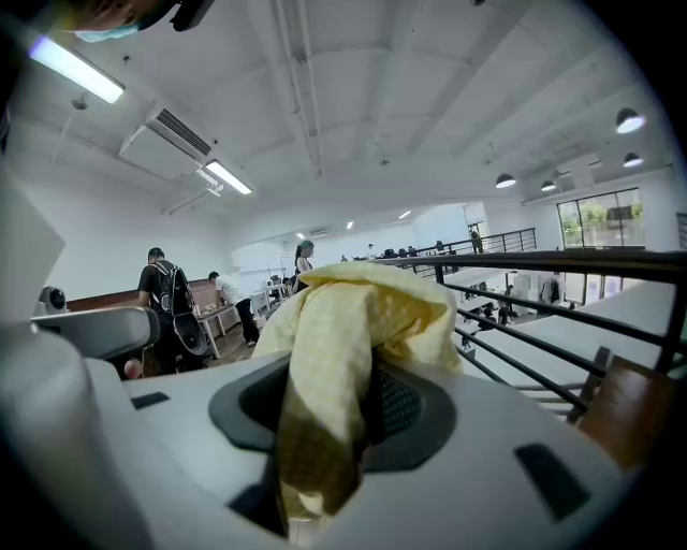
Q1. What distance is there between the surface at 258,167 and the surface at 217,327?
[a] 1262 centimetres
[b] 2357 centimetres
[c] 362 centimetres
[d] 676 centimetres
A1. [c]

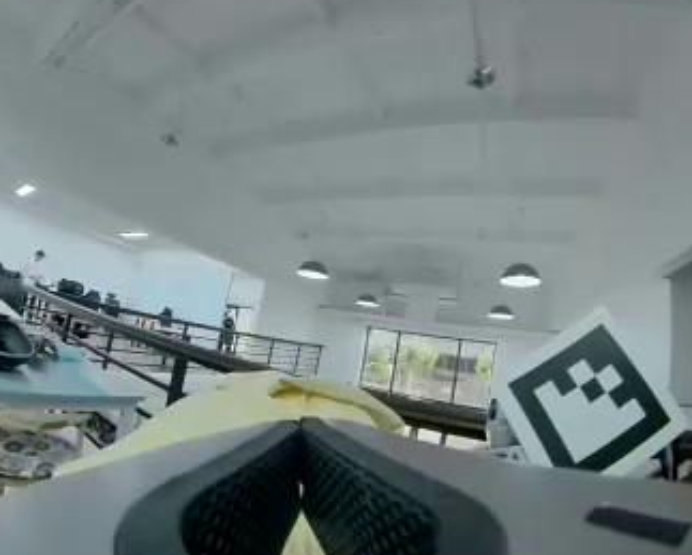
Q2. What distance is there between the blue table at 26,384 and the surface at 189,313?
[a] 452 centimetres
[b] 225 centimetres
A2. [a]

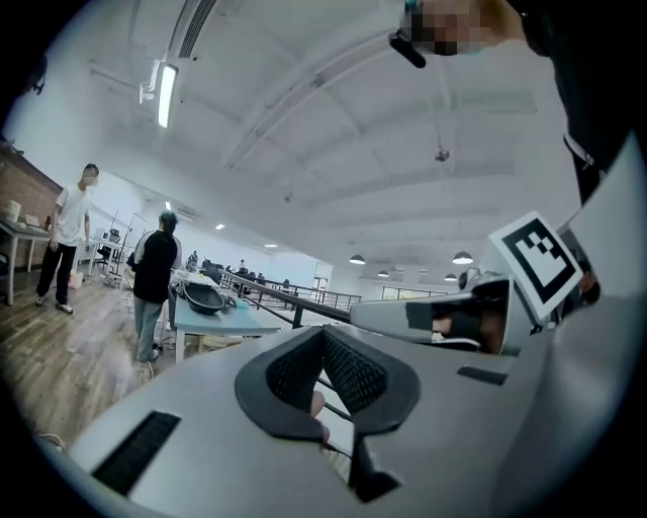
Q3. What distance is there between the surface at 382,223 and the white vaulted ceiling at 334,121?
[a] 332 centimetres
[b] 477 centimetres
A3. [a]

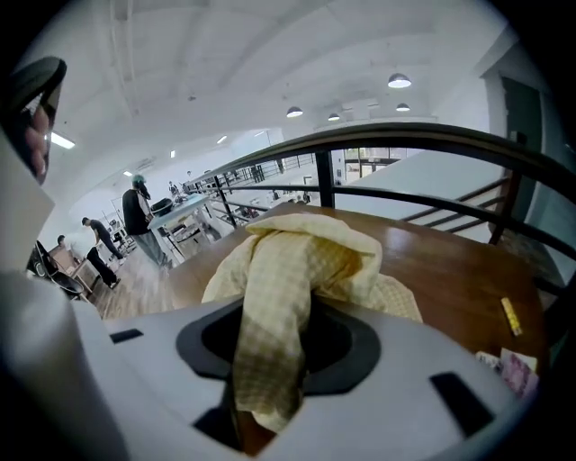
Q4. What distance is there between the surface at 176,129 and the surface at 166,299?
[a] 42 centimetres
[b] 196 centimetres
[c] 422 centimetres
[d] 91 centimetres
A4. [c]

